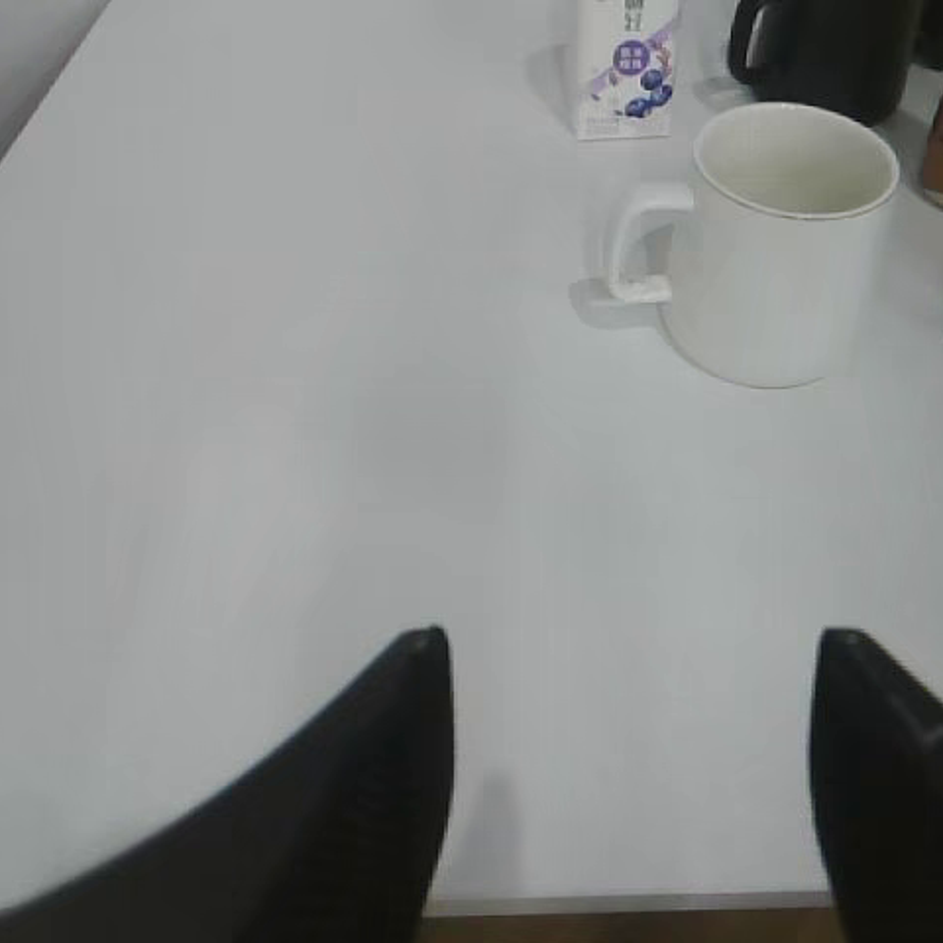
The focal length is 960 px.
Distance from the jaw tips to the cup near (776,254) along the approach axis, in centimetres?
About 26.7 cm along the axis.
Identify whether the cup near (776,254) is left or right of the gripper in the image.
right
